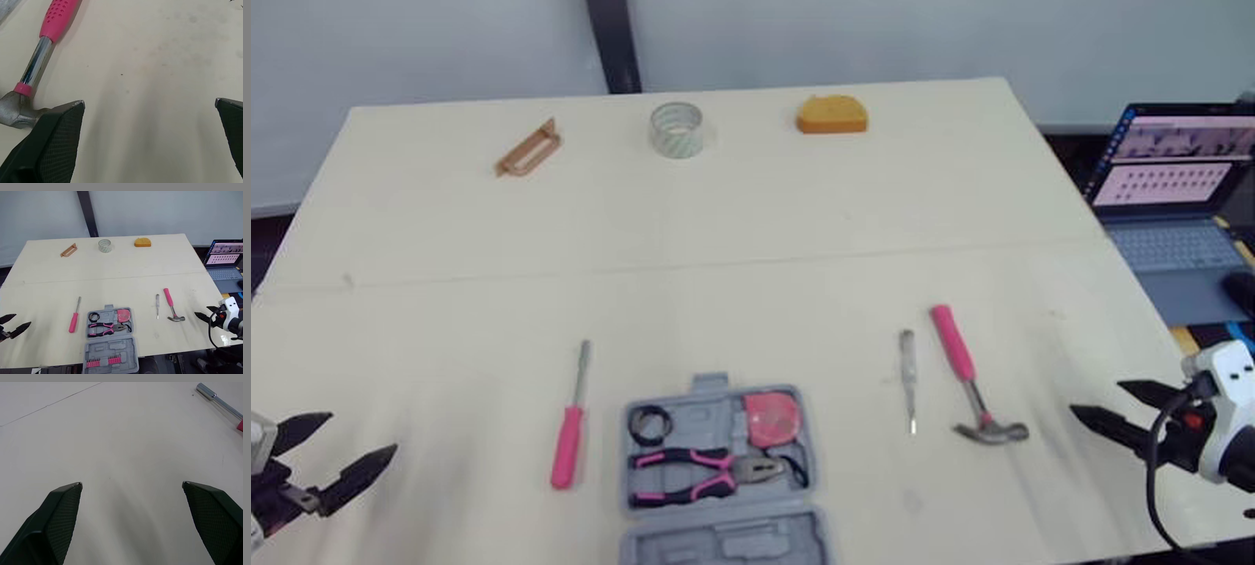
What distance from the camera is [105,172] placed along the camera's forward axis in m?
0.135

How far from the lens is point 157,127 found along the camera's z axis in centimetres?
14.1

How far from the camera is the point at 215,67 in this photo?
152 mm

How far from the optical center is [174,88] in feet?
0.492

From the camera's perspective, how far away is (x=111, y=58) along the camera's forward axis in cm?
16.7

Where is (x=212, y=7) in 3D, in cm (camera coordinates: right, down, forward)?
(8.2, -7.5, 17.2)

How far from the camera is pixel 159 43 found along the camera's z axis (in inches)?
6.53

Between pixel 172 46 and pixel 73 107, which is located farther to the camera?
pixel 172 46

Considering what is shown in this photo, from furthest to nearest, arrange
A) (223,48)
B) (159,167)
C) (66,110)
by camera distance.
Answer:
(223,48), (159,167), (66,110)

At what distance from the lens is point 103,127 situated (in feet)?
0.481

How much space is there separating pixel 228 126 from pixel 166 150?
5.4 centimetres

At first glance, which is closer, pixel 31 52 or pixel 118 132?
pixel 118 132

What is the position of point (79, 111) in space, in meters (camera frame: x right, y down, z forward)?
(-0.020, 0.009, 0.097)

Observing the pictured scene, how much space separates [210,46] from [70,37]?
12.2 centimetres

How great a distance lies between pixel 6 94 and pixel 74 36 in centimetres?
7.4

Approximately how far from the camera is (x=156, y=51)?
0.536 ft

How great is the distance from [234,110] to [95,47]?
0.406ft

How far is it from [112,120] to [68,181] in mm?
71

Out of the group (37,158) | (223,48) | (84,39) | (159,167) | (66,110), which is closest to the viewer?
(37,158)

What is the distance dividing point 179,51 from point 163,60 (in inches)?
0.61

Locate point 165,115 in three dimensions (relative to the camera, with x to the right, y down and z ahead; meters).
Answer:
(0.032, 0.017, 0.143)

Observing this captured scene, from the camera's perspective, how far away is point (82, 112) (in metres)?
0.101

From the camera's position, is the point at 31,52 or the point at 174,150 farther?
the point at 31,52
